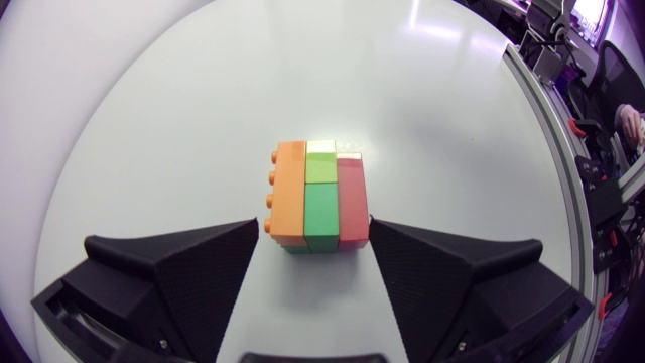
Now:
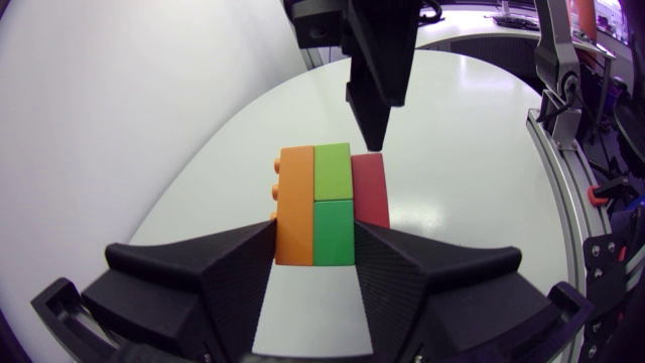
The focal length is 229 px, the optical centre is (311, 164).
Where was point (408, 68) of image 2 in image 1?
out of view
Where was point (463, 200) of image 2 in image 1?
[462, 99]
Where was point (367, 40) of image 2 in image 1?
moved
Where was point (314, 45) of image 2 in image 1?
out of view
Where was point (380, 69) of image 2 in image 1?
moved
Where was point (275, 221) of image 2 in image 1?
on the gripper
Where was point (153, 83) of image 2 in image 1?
out of view
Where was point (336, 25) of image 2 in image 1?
out of view
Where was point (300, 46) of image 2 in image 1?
out of view
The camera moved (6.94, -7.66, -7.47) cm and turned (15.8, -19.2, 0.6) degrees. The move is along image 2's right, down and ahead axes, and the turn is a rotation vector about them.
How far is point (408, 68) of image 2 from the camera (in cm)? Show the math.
Match in image 1: out of view, so can't triangulate
Depth ~ 11.4 cm
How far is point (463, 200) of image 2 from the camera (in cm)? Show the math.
Match in image 1: (462, 99)
Lens distortion: too large to triangulate
Depth ~ 25.7 cm
